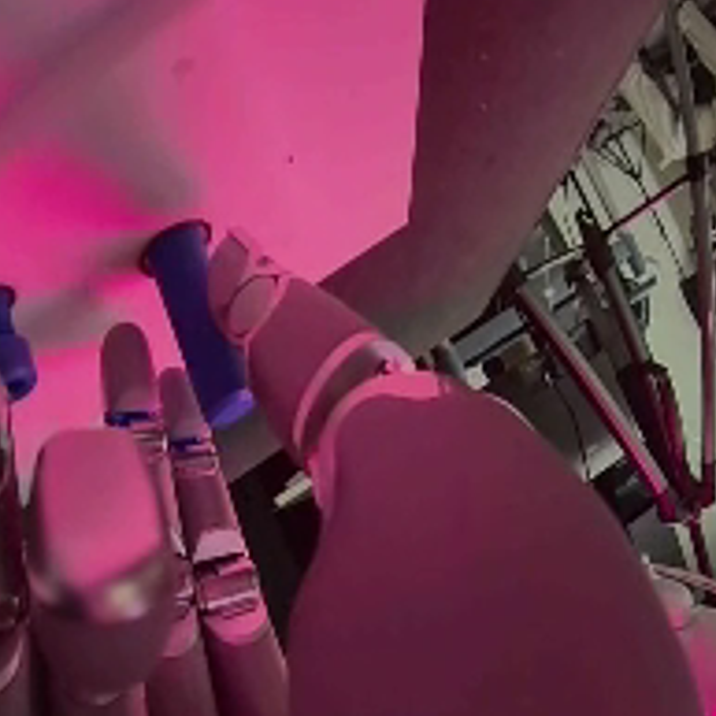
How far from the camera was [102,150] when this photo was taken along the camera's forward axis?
0.094 meters

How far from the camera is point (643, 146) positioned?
2596 millimetres

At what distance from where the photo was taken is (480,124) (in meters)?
0.208

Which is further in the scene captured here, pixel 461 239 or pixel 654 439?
pixel 654 439

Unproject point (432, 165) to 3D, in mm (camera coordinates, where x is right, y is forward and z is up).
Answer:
(33, 216, 68)

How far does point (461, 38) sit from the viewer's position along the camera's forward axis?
0.492 feet

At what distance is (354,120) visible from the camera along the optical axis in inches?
6.05

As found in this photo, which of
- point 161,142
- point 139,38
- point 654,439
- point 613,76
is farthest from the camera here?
point 654,439

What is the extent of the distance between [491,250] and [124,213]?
13.14 inches

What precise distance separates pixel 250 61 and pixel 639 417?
73.6 centimetres

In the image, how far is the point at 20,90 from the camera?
0.073 meters

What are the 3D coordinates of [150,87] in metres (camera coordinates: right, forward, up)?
(-0.040, 0.092, 0.045)

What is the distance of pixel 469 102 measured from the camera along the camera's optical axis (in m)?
0.187

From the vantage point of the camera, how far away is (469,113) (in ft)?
0.638

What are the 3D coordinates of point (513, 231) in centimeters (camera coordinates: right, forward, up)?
(12.2, 38.4, 8.1)

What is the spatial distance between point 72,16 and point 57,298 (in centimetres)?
6.8

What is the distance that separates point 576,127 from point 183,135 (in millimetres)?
236

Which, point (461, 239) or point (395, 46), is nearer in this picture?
point (395, 46)

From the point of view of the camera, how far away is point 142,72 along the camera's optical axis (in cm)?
8.7

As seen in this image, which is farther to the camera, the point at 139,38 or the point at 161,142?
the point at 161,142

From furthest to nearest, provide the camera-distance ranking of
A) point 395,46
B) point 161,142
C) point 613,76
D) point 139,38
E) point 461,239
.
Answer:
point 461,239
point 613,76
point 395,46
point 161,142
point 139,38

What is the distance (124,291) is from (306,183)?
2.59 inches

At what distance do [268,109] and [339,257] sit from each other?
0.113 meters
